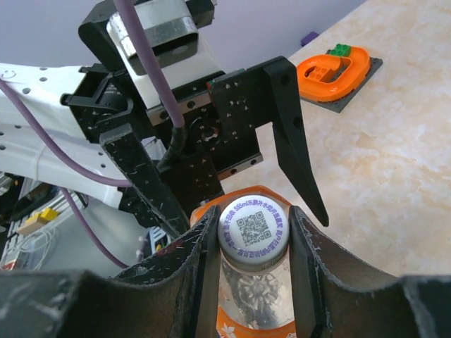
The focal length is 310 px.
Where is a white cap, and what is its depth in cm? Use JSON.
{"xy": [254, 232], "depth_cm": 12.1}
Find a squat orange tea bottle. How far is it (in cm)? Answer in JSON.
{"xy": [256, 315], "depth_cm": 14.9}
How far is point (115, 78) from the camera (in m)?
0.263
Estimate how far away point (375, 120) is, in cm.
48.3
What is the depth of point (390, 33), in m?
0.581
